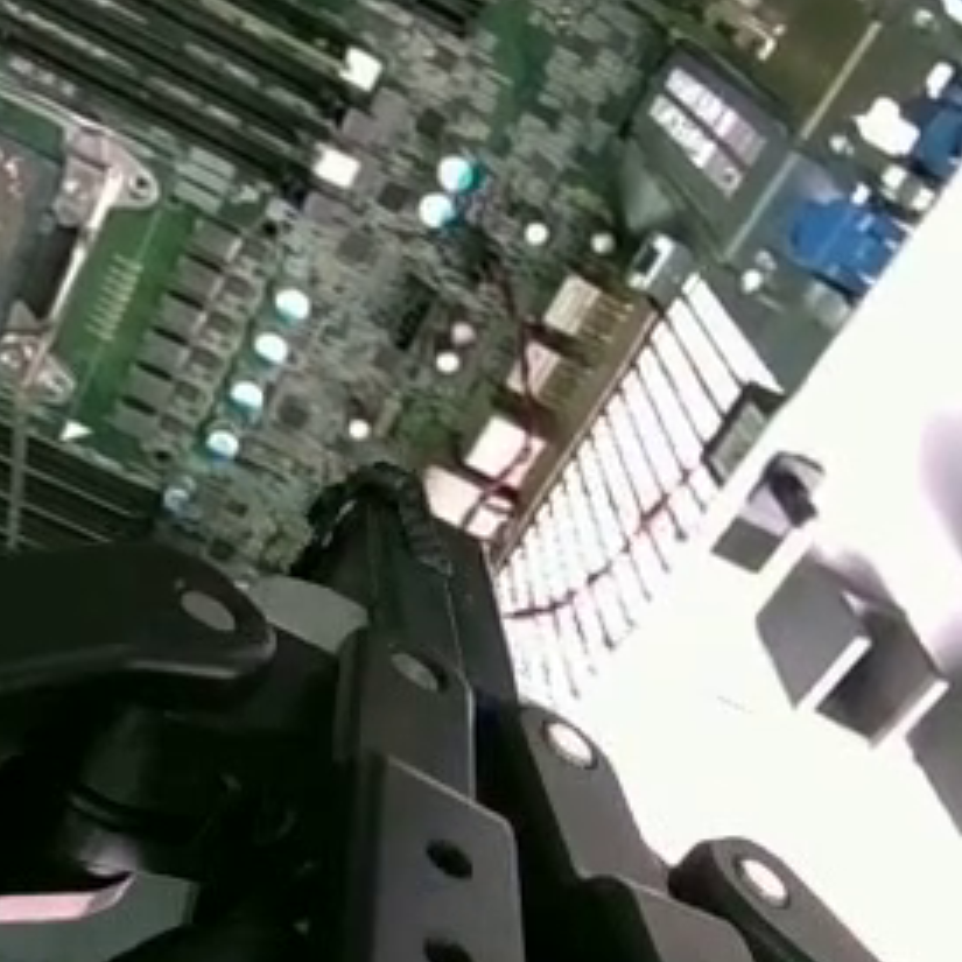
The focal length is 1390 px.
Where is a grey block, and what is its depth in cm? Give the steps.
Pixel: (813, 627)
Opposite edges: (774, 668), (846, 596)
Size in the image = √((846 − 774)² + (668 − 596)²) = 102 px
Actual size ≈ 2.8 cm
Depth = focal length × actual size / size in the image = 1390 × 2.8 / 102 = 38.2 cm
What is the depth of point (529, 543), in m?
0.327
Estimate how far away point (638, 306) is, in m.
0.320
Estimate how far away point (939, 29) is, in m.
0.207
